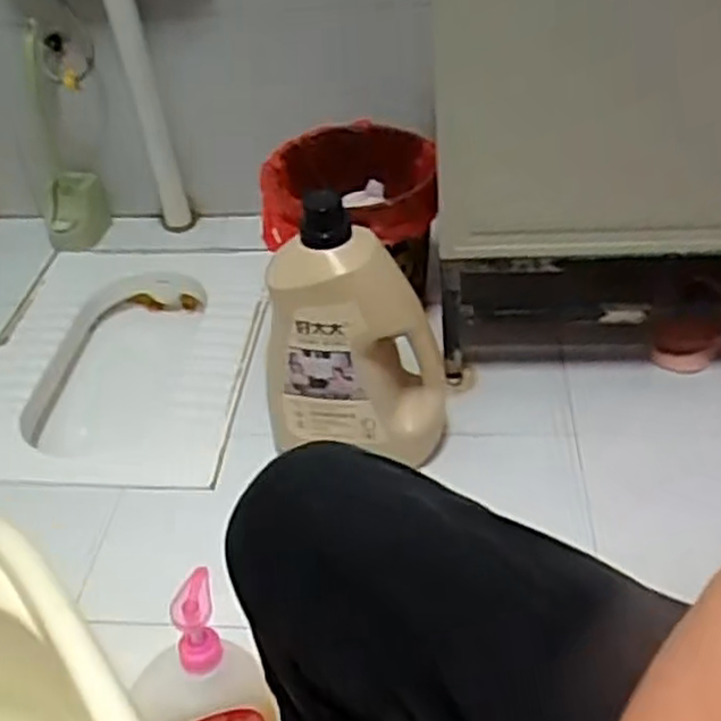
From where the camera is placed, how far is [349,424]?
1034 millimetres

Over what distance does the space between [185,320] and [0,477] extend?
50.6 centimetres

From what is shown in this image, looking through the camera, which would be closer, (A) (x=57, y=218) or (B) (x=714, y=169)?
(B) (x=714, y=169)

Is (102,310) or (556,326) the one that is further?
(102,310)

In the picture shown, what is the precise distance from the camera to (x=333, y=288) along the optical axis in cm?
90.7

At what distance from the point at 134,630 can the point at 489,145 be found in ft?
2.210

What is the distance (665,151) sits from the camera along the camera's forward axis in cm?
91.6

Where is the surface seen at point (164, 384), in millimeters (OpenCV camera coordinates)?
(-369, 44, 1551)

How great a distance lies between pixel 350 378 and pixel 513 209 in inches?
11.02

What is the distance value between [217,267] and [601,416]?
0.768 metres

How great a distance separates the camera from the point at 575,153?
92.1 cm

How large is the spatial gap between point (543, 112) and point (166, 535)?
68.2cm

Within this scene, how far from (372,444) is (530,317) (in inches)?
10.96

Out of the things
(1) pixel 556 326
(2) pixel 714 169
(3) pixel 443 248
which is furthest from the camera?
(1) pixel 556 326

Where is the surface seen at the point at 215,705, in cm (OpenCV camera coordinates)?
(-12.1, 28.6, 69.5)

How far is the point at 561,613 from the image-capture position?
477 mm

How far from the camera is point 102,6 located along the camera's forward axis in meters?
1.249

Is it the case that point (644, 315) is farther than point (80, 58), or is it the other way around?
point (80, 58)

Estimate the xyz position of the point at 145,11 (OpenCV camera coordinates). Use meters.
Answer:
(-0.357, -0.581, 1.357)

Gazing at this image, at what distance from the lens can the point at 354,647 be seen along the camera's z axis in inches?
18.22

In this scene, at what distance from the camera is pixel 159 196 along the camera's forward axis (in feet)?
5.081

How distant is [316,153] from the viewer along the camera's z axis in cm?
122.3

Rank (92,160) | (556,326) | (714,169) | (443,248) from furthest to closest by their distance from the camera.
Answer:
(92,160) > (556,326) > (443,248) > (714,169)
